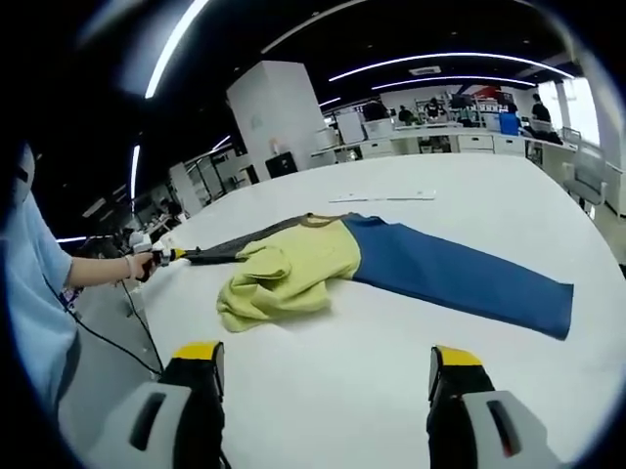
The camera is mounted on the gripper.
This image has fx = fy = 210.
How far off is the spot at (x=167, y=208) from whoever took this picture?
The camera is 4.07 m from the spot at (x=167, y=208).
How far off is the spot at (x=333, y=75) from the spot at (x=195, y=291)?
About 5.09 m.
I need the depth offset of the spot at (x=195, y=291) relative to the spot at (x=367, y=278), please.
That's about 0.12 m.
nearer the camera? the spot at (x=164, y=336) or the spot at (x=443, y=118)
Closer: the spot at (x=164, y=336)
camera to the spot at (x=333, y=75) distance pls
That's 3.43 m.
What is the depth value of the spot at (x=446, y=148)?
It's roughly 3.34 m from the lens.
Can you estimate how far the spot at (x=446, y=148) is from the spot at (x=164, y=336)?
I'd say 4.77 m.
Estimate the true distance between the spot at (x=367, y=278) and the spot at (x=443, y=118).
Around 5.65 m.
